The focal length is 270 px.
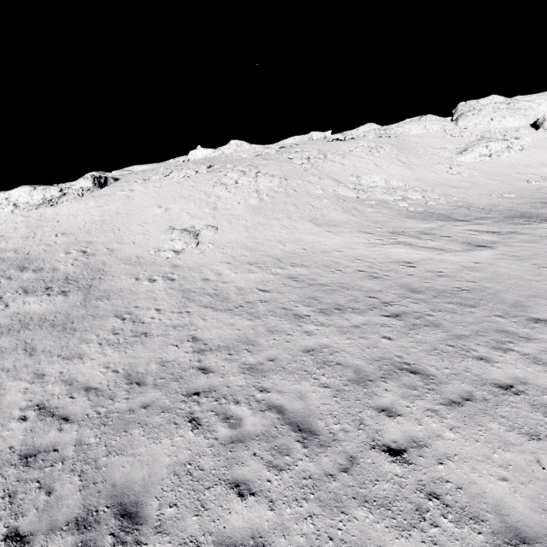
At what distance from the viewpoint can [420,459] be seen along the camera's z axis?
6195 mm

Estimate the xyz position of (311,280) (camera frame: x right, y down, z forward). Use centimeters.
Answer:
(210, 40, 1509)

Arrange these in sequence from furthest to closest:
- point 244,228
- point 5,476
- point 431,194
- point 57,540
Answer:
point 431,194, point 244,228, point 5,476, point 57,540

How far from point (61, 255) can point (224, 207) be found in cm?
1331

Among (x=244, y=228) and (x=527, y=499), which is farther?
(x=244, y=228)

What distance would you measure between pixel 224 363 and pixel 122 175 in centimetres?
3841

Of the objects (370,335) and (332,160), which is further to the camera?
(332,160)

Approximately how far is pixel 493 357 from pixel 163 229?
74.0 feet

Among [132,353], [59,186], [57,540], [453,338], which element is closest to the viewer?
[57,540]

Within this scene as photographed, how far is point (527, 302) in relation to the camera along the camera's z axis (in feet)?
37.4

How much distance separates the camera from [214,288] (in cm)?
1522

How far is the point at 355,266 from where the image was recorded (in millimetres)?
16266

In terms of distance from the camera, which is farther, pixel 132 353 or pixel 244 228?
pixel 244 228

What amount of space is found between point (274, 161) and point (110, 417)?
34090mm

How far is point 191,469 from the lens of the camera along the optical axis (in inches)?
250

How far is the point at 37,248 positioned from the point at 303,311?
21771mm

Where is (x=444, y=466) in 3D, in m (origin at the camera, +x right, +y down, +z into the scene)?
(3.78, 4.25, 6.03)

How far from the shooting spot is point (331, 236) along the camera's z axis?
2083 cm

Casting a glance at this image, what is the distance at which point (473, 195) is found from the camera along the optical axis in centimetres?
2920

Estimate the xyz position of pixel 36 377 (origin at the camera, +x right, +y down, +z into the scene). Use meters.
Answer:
(-8.43, 3.69, 9.73)

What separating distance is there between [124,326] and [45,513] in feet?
24.0

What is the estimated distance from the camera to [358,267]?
16.1 metres

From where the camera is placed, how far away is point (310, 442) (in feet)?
22.1
